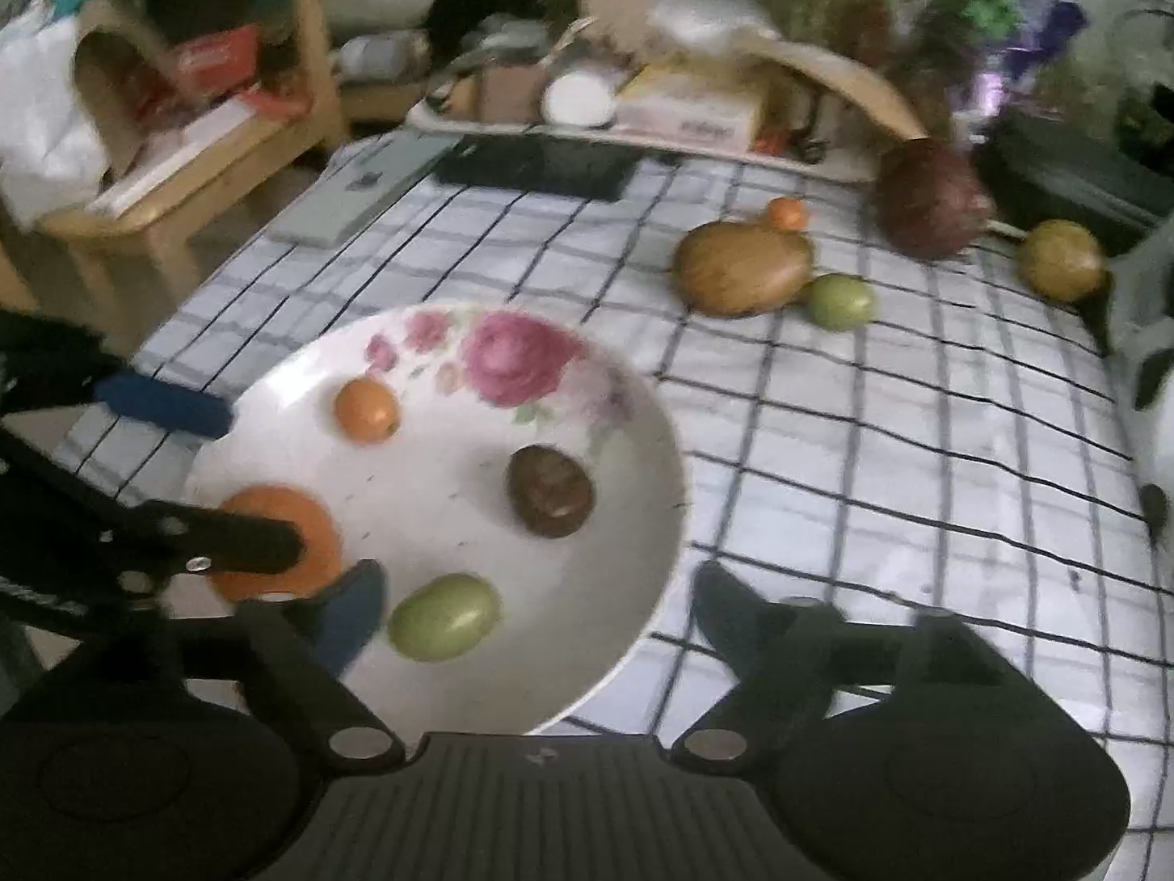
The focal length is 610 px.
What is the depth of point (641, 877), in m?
0.039
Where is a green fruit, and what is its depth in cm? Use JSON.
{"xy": [443, 618], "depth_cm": 18.1}
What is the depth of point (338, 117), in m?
0.838
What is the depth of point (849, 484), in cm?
23.0
